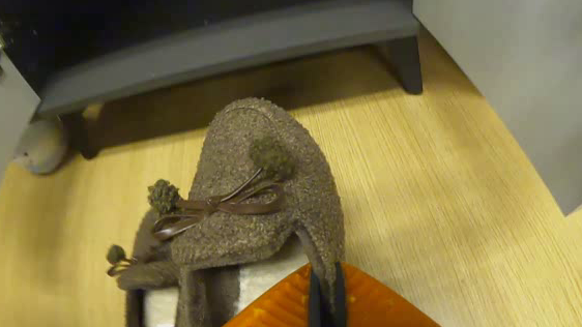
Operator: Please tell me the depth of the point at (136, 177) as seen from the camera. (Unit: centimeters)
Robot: Approximately 36.9 cm.
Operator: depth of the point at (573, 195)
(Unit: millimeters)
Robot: Approximately 146 mm.
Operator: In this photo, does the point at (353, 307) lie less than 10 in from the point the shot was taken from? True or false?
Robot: True.
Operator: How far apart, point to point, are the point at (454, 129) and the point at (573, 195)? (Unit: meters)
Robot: Approximately 0.199 m.
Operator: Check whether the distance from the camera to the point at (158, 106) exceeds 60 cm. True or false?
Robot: False.
